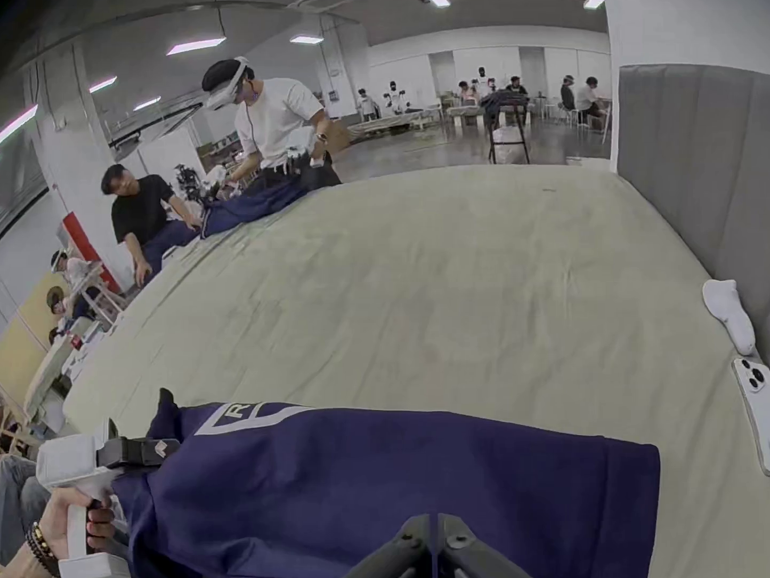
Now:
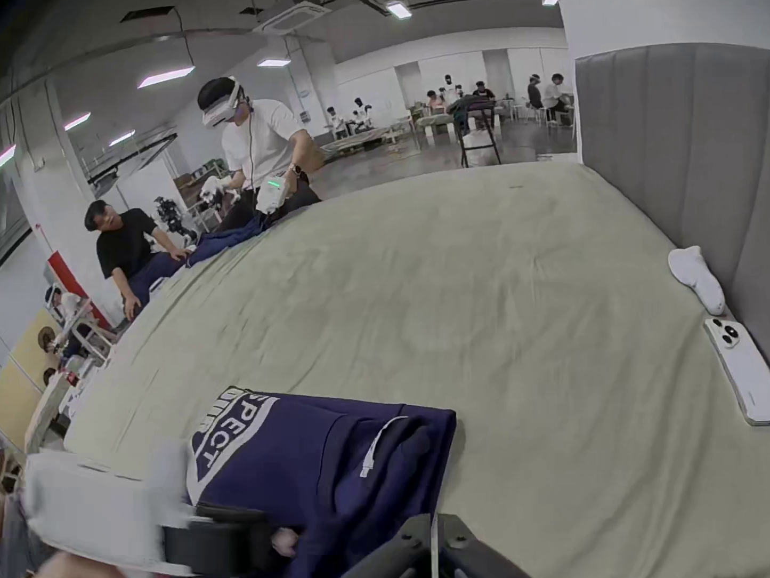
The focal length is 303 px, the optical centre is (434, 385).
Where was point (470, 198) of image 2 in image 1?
[502, 196]
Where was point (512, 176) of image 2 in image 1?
[545, 178]
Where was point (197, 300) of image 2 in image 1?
[209, 275]
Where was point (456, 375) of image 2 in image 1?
[481, 392]
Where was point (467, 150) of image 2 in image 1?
[496, 144]
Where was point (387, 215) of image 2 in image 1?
[413, 206]
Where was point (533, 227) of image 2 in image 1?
[567, 237]
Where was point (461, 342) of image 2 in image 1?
[488, 355]
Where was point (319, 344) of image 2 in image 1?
[334, 339]
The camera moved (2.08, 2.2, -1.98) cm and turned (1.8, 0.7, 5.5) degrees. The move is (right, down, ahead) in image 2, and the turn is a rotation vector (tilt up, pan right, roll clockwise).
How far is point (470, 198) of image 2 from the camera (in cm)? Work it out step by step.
In image 1: (502, 196)
Lens distortion: too large to triangulate
Depth by eye ≈ 64.0 cm
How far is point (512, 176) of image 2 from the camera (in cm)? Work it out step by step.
In image 1: (545, 178)
Lens distortion: too large to triangulate
Depth by eye ≈ 72.4 cm
